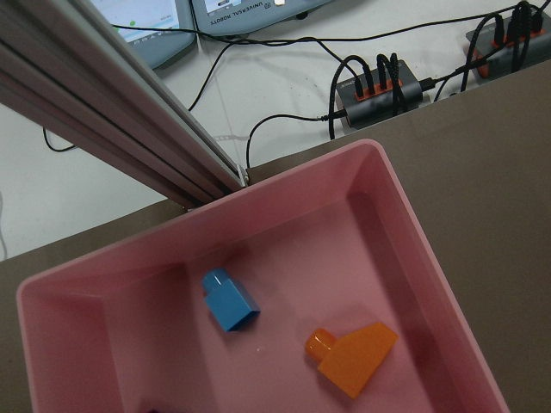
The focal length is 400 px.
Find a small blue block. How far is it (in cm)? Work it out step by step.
Position in the image: (232, 305)
Edge pixels: (210, 310), (242, 286)
Size in the image = √((242 − 210)² + (310 − 286)²) = 40 px
True size ≈ 3.7 cm
Depth = focal length × true size / size in the image = 400 × 3.7 / 40 = 37.0 cm
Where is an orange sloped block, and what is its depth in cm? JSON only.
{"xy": [353, 357], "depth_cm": 32.7}
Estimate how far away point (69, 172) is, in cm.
61.2
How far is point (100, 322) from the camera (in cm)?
41.1
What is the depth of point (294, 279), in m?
0.388
